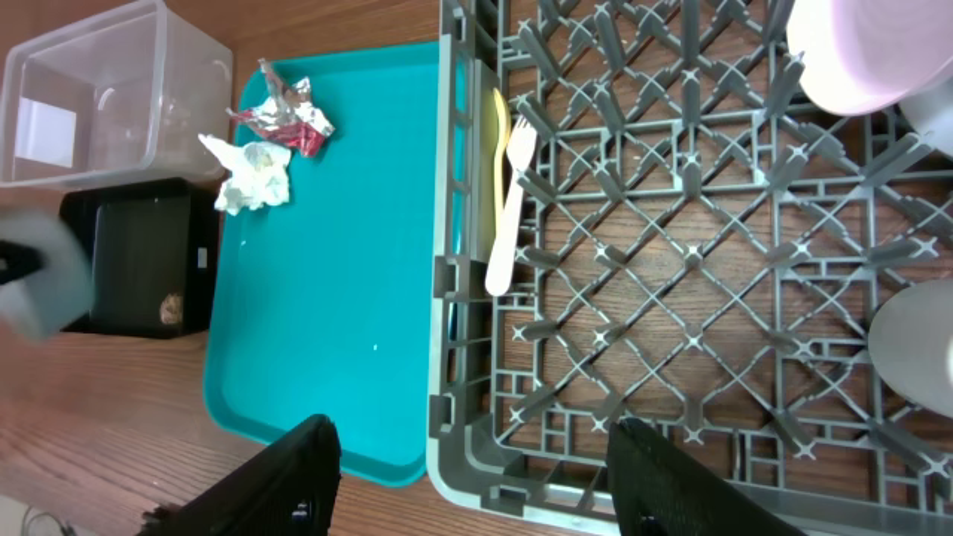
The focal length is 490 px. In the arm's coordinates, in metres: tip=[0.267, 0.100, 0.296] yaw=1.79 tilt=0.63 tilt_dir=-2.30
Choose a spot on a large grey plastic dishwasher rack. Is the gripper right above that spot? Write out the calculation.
Large grey plastic dishwasher rack: pixel (696, 166)
Going straight down, the gripper lands at: (627, 339)
Error right in the picture ≈ 0.049 m
Error up in the picture ≈ 0.108 m
Picture right, in the arm's axes = (cos(yaw), sin(yaw)) = (cos(1.79), sin(1.79)) = (-0.217, 0.976)
Picture up, in the arm's axes = (-sin(yaw), cos(yaw)) = (-0.976, -0.217)
Move = error right × picture right + error up × picture up = 0.049 × (-0.217, 0.976) + 0.108 × (-0.976, -0.217) = (-0.116, 0.024) m
New position = tip + move = (0.267, 0.100) + (-0.116, 0.024) = (0.151, 0.124) m
Length of the move = √((-0.116)² + 0.024²) = 0.118 m
Lined up (within 0.02 m)? 0.118 ≥ 0.02, so no
